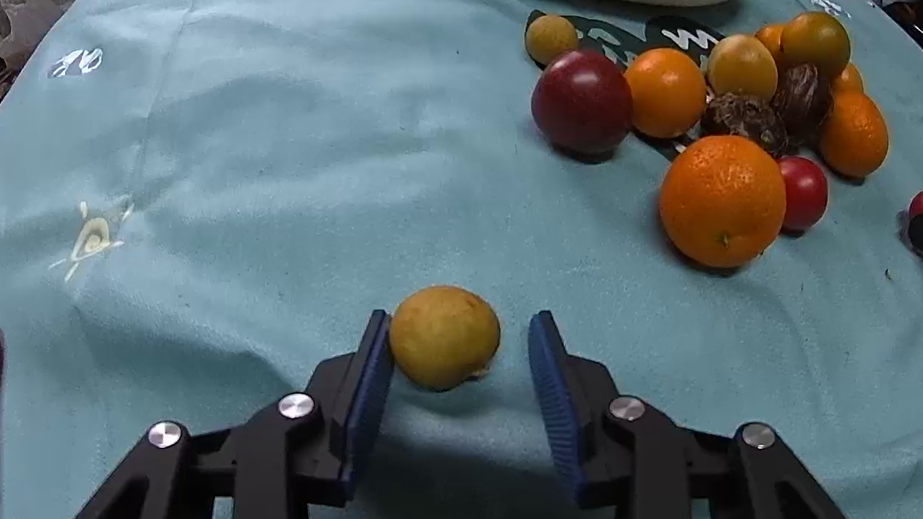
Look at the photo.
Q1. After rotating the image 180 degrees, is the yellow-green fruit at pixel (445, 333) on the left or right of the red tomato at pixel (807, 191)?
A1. Right.

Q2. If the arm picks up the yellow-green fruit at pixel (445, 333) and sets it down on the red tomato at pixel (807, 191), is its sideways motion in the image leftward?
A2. No.

